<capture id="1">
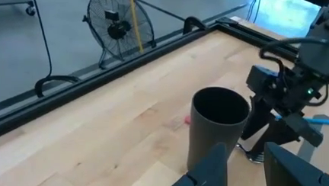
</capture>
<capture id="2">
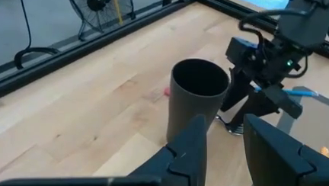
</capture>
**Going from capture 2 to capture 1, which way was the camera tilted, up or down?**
up

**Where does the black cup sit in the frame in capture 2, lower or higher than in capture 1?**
higher

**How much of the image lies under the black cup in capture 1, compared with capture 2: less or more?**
less

